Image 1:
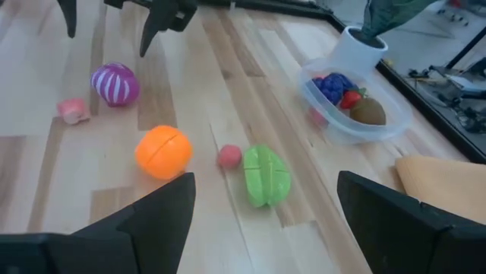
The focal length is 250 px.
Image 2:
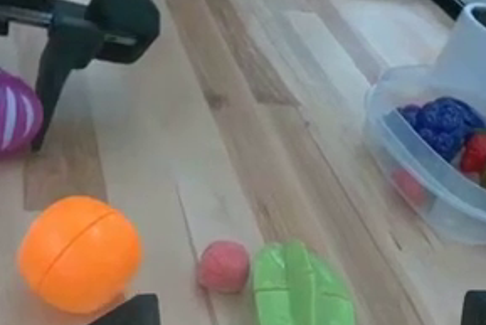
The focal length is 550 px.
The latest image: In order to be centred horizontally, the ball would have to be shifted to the right.
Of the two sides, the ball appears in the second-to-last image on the left.
